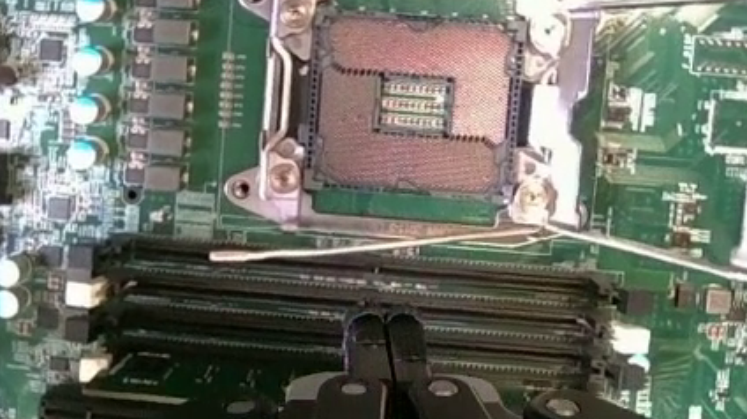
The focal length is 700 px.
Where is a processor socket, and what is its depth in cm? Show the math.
Pixel: (414, 99)
Edges: (265, 90), (571, 110)
Span in the image = sqrt((571 - 265)^2 + (110 - 90)^2) = 307 px
Real span: about 8.5 cm
Depth = focal length * real span / span in the image = 700 * 8.5 / 307 = 19.4 cm
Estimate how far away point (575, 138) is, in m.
0.184
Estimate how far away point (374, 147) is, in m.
0.197
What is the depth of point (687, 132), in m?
0.195
